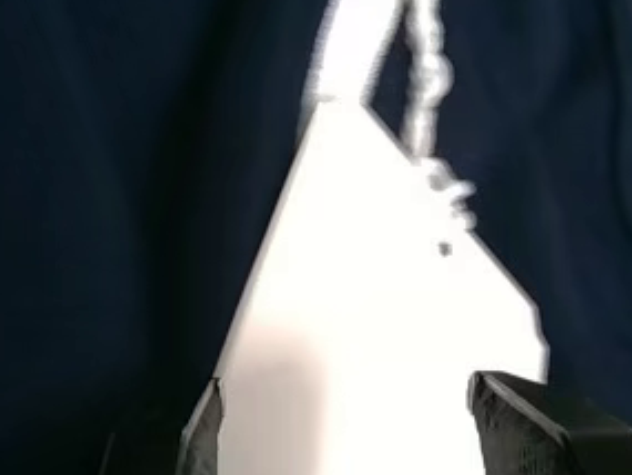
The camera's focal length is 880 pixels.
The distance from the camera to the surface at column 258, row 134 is 121 mm.
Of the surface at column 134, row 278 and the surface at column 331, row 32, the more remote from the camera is the surface at column 331, row 32.
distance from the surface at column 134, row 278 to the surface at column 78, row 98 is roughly 21 mm
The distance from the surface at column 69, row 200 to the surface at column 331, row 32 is 49 mm.
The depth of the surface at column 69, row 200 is 95 mm.
